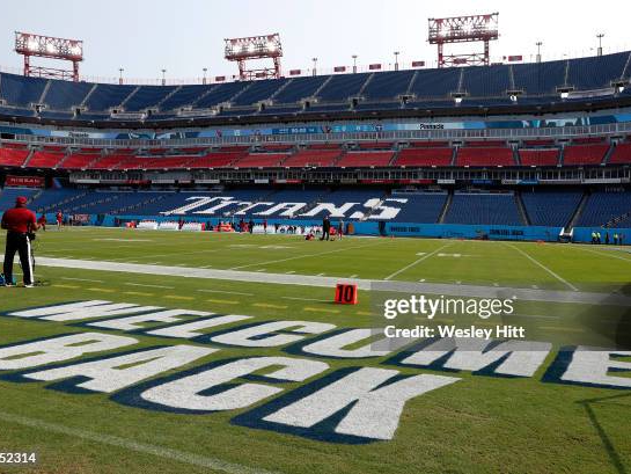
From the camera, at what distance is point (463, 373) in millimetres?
6255

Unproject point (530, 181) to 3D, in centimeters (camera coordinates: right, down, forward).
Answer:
(2675, -691, 6341)

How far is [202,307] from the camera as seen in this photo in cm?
1055

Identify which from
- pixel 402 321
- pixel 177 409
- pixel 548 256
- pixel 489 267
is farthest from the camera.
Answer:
pixel 548 256

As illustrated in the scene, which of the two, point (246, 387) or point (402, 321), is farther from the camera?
point (402, 321)

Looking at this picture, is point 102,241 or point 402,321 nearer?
point 402,321

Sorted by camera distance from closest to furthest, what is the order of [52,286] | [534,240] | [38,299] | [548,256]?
1. [38,299]
2. [52,286]
3. [548,256]
4. [534,240]

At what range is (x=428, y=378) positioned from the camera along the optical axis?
6.03 m

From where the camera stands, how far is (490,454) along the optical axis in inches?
159

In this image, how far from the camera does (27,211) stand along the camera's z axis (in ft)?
40.6

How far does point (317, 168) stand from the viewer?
71.8m

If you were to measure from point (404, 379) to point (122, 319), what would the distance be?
5515 mm

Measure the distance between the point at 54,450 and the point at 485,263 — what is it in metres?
22.1

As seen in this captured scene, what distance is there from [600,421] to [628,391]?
49.6 inches

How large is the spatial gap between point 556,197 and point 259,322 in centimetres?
6049

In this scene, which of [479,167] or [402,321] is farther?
[479,167]

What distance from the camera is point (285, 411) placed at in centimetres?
480

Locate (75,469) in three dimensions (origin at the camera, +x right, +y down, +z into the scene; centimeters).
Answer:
(-172, 167, 361)

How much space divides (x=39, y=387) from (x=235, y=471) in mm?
2834

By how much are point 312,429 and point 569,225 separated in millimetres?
56213

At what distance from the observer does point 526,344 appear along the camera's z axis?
783 centimetres

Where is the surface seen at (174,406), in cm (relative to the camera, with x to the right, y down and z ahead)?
(-136, 163, 484)

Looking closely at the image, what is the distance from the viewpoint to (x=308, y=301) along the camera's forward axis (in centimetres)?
1174
